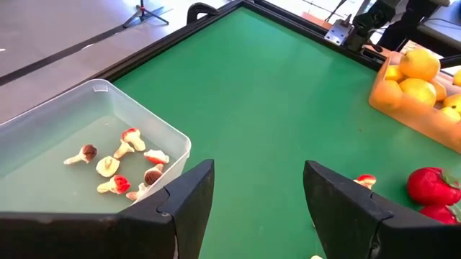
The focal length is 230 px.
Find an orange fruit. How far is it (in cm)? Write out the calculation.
Pixel: (441, 91)
Edges: (436, 80), (443, 99)
Apparent span = √((443 - 436)² + (99 - 80)²) = 20 px
Actual span ≈ 5.1 cm
Distance = focal length · actual span / apparent span = 230 · 5.1 / 20 = 58.6 cm
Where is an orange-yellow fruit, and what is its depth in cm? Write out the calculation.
Pixel: (418, 65)
Edges: (417, 78), (423, 49)
Apparent span = √((423 - 417)² + (78 - 49)²) = 30 px
Actual span ≈ 7.2 cm
Distance = focal length · actual span / apparent span = 230 · 7.2 / 30 = 55.2 cm
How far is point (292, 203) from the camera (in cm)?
35.3
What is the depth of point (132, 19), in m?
2.015
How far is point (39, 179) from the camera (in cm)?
29.3
